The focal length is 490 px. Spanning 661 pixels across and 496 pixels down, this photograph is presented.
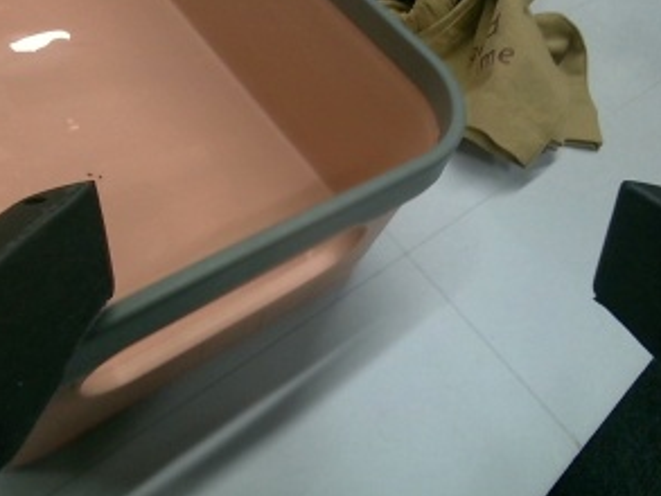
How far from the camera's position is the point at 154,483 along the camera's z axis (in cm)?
15.9

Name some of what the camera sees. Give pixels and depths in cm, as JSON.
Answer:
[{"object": "cloth", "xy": [508, 50], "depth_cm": 25.1}]

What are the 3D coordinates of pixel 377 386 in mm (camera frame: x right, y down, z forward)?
(19, 55, 194)

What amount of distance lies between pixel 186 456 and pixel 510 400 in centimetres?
13.0

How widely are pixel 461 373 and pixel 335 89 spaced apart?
130 mm

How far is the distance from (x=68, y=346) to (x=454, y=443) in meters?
0.156

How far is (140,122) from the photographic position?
0.234 meters

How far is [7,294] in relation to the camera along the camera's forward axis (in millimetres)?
61

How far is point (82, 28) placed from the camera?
25.8cm

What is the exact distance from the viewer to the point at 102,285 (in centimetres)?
8.5

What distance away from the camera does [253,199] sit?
226 mm

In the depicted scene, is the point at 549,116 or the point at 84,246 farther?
the point at 549,116

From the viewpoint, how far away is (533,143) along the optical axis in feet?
0.845

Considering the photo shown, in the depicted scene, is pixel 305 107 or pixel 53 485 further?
pixel 305 107

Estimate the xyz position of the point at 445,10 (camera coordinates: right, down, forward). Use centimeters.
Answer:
(7.0, -14.4, 29.6)

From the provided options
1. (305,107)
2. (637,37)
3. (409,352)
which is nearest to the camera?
(409,352)

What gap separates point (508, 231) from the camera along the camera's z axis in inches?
9.99

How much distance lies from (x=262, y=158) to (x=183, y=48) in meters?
0.087
